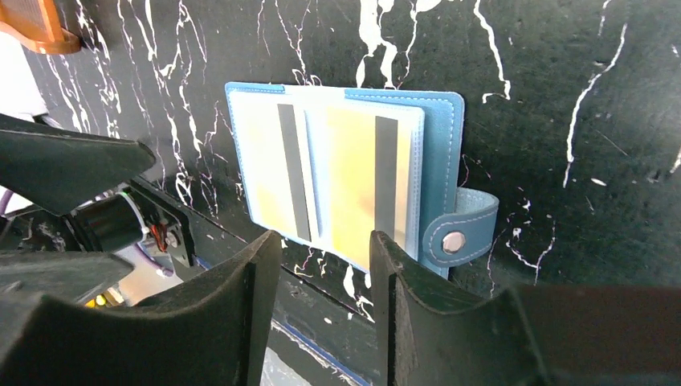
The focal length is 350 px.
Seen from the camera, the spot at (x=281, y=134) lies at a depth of 19.9cm.
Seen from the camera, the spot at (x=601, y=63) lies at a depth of 10.9cm.
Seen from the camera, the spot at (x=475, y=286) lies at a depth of 17.1cm.
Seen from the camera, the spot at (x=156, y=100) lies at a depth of 29.8cm.
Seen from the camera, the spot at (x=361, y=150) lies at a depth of 17.0cm.
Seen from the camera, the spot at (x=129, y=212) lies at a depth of 38.7cm.
